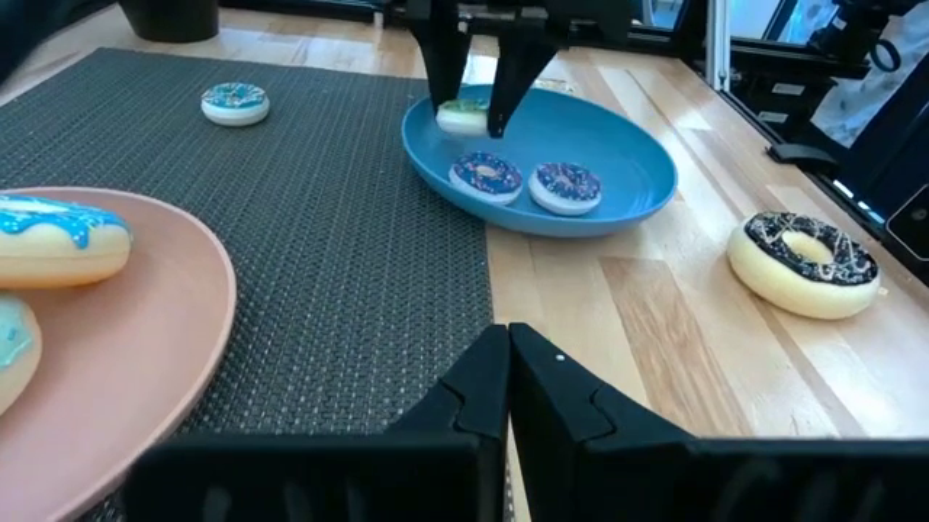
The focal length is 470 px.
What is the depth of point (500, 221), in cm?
26.5
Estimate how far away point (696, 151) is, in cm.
41.2
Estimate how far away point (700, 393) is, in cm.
21.8
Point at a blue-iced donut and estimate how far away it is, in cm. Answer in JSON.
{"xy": [485, 176], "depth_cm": 29.9}
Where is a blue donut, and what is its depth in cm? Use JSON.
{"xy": [566, 179], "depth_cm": 31.2}
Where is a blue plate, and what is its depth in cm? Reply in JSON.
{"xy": [562, 129], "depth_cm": 38.6}
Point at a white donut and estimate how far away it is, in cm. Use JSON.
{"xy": [799, 260], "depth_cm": 26.0}
